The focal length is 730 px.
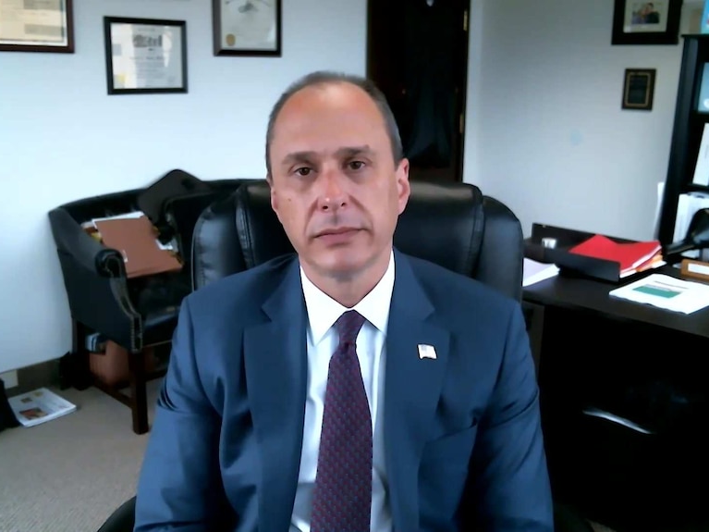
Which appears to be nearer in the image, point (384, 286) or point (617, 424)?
point (384, 286)

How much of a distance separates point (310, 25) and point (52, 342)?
2.16 metres

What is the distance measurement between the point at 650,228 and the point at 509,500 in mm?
3501

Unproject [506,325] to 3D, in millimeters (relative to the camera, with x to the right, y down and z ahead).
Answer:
(256, 100, 1242)

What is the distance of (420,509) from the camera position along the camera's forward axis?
3.87 ft

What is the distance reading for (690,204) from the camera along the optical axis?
3.66 metres

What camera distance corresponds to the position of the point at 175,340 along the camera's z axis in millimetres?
1258

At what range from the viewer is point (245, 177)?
3.94m

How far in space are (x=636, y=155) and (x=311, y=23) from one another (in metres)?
2.04

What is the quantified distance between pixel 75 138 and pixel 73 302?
72 centimetres

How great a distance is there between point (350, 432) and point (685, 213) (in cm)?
308

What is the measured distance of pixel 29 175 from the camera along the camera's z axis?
3.07 meters

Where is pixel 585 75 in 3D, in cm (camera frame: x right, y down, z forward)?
(141, -116, 449)

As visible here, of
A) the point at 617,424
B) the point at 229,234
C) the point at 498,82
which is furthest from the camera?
the point at 498,82

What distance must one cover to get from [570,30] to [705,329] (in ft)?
10.4

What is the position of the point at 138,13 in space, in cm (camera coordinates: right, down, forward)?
(-98, -115, 331)

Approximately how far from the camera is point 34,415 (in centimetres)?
302

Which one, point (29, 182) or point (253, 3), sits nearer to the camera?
point (29, 182)

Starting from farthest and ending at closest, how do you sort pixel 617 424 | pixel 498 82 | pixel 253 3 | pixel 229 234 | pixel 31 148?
1. pixel 498 82
2. pixel 253 3
3. pixel 31 148
4. pixel 617 424
5. pixel 229 234

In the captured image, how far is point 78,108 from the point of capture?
3183 mm

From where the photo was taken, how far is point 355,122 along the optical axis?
1.17 metres

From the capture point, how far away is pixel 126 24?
328cm

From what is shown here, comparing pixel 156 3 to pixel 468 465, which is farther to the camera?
pixel 156 3
